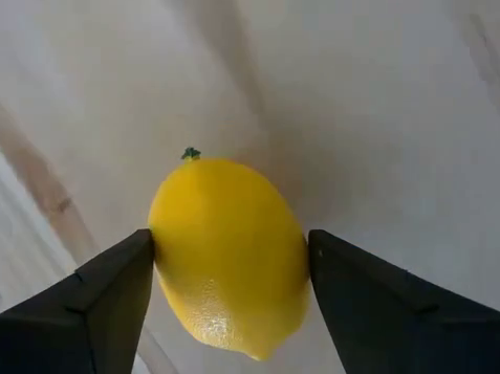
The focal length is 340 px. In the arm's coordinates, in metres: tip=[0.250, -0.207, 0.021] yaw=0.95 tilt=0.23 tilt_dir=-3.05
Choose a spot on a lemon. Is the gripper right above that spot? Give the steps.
Lemon: pixel (230, 243)
Spot straight below the gripper: (234, 247)
Offset right in the image ~ 0.000 m
Offset up in the image ~ 0.006 m
Image right, in the arm's axes = (cos(yaw), sin(yaw)) = (cos(0.95), sin(0.95)) = (0.582, 0.813)
Image up, in the arm's axes = (-sin(yaw), cos(yaw)) = (-0.813, 0.582)
Move = offset right * image right + offset up * image up = 0.000 * (0.582, 0.813) + 0.006 * (-0.813, 0.582) = (-0.005, 0.003) m
Goal = tip + move = (0.250, -0.207) + (-0.005, 0.003) = (0.245, -0.204) m
Length of the move = sqrt((-0.005)**2 + 0.003**2) = 0.006 m
Lined up (within 0.02 m)? 0.006 < 0.02, so yes
